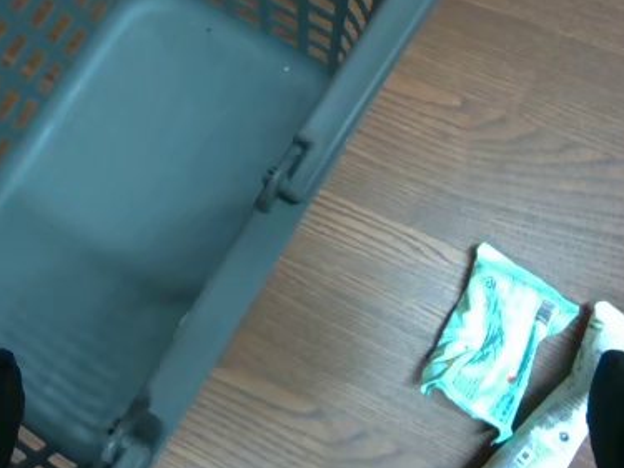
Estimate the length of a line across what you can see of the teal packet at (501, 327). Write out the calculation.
True span ≈ 11.5 cm
Edges: (459, 405), (531, 274)
Span in the image = √((531 − 459)² + (405 − 274)²) = 149 px
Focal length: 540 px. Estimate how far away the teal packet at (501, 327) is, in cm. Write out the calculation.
Distance = focal length × true span ÷ span in the image = 540 × 11.5 ÷ 149 = 41.7 cm
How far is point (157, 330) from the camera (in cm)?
43.3
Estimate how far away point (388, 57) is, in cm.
18.6
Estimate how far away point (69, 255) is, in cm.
45.1
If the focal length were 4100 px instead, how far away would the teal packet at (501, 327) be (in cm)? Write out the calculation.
Distance = focal length × true span ÷ span in the image = 4100 × 11.5 ÷ 149 = 316.4 cm
